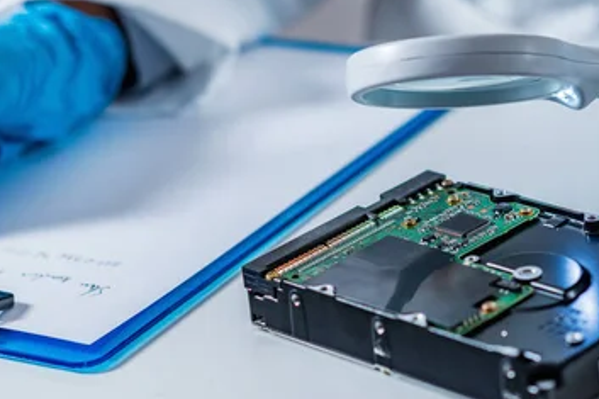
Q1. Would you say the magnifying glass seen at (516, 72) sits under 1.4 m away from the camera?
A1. yes

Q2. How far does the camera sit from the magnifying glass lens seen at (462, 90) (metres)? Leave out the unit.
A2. 0.724

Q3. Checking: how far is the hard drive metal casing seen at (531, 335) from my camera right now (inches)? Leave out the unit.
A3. 25.8

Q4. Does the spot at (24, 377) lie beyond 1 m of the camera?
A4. no

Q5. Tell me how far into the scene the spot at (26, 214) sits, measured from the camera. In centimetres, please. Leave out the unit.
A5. 86.2

